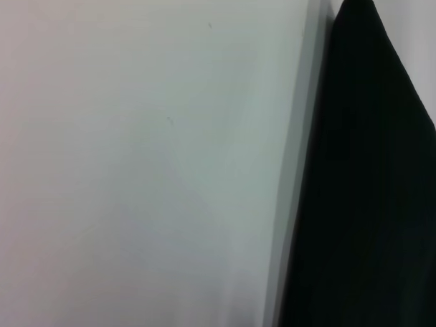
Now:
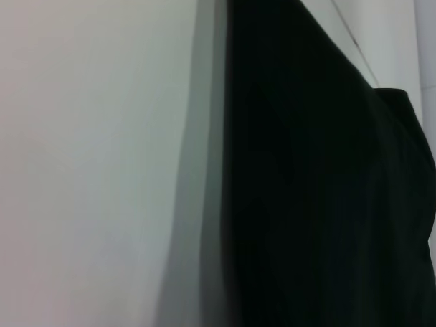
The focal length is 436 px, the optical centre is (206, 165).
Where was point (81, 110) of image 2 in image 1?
[155, 131]
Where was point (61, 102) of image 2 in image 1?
[138, 120]
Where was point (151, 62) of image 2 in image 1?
[225, 93]
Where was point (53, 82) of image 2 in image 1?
[134, 97]
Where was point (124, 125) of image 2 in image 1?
[192, 154]
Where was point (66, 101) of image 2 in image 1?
[143, 120]
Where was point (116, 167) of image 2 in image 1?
[179, 198]
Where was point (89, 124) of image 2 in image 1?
[161, 148]
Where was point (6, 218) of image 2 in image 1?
[66, 238]
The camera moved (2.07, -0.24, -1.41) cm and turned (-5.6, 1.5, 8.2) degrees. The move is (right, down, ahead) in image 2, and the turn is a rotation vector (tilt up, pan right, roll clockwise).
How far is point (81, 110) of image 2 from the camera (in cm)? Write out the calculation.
In image 1: (155, 131)
Lens distortion: small
With the camera's turn undone = (155, 131) rotated by (5.6, -1.5, -8.2) degrees = (135, 96)
Shift in x = 135 - 81 = 54 px
Pixels from centre = 135 - 206 = -71 px
Depth = (focal length × move right - pixels from centre × move ahead) / shift = (436 × 2.07 - (-71) × (-1.41)) / 54 = (902.52 - 100.11) / 54 = 802.41 / 54 = 14.9 cm
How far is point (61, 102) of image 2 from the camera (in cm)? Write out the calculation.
In image 1: (138, 120)
Lens distortion: small
With the camera's turn undone = (138, 120) rotated by (5.6, -1.5, -8.2) degrees = (116, 87)
Shift in x = 116 - 61 = 55 px
Pixels from centre = 116 - 206 = -90 px
Depth = (focal length × move right - pixels from centre × move ahead) / shift = (436 × 2.07 - (-90) × (-1.41)) / 55 = (902.52 - 126.9) / 55 = 775.62 / 55 = 14.1 cm
